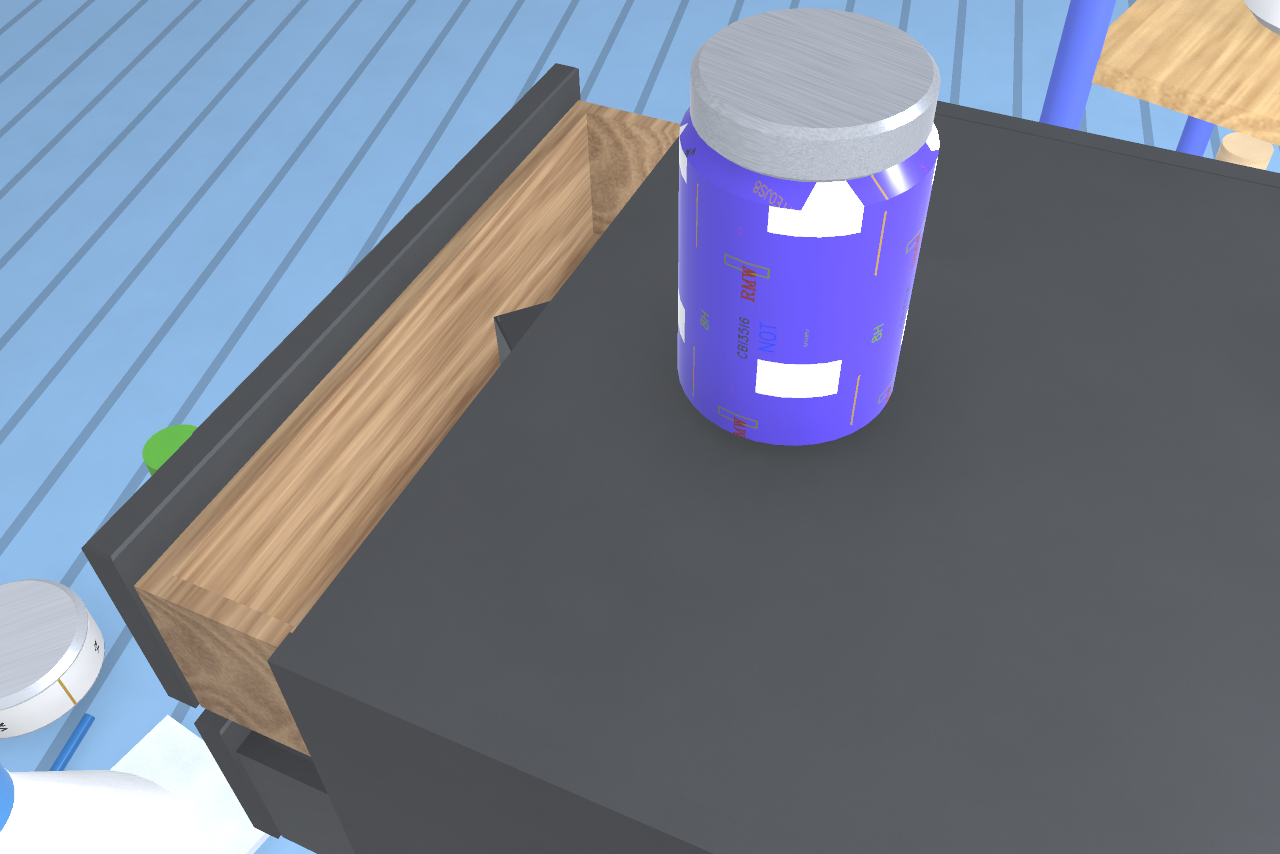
Relative to the camera, the jar at x=801, y=220 sits at a depth of 287mm.
Of the surface at x=104, y=834 and the surface at x=450, y=157, the shallower in depth is the surface at x=104, y=834.
The vector from the jar at x=801, y=220 to the surface at x=450, y=157 has a length of 764mm.
The surface at x=1006, y=775 sits 280mm from the camera.
The surface at x=544, y=370 sits 378mm from the camera.
